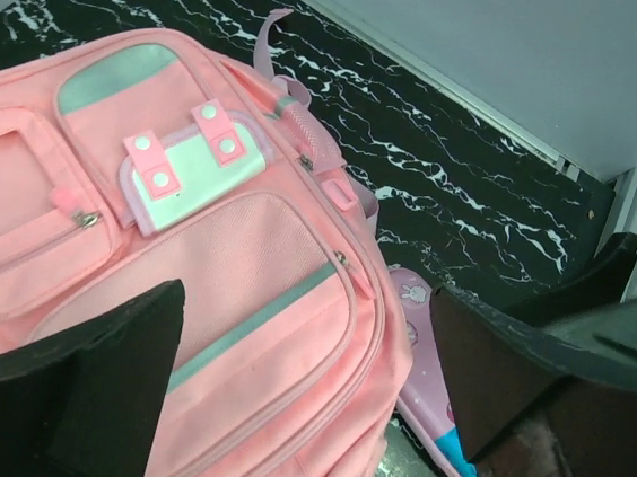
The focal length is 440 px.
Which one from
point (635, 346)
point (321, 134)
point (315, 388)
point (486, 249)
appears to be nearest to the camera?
point (635, 346)

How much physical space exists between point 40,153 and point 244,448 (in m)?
0.28

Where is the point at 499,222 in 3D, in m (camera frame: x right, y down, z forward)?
(0.218, -0.019, 0.531)

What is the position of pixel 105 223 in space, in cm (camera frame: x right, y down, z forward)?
(-16.6, -1.1, 33.8)

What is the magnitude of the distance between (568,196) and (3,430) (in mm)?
631

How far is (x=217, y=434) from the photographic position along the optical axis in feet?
0.98

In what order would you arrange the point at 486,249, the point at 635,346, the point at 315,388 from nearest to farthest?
1. the point at 635,346
2. the point at 315,388
3. the point at 486,249

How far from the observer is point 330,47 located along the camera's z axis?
560mm

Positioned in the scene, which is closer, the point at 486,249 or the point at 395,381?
the point at 395,381

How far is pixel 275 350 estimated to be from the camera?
31.7 cm

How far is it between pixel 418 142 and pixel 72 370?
51.2cm

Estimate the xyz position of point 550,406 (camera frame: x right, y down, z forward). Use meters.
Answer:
(0.040, 0.029, 0.077)

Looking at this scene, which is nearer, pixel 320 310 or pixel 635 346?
pixel 635 346

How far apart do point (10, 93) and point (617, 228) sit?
679mm

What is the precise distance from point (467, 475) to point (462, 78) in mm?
506

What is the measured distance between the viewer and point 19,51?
46.7cm

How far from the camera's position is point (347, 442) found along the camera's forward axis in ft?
1.06

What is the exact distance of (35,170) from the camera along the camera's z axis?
0.34m

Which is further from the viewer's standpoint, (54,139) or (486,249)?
(486,249)

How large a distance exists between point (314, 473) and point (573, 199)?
1.540 feet

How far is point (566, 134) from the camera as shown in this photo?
0.62 metres

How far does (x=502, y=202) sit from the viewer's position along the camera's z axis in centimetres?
54.2

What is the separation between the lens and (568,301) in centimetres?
26.0
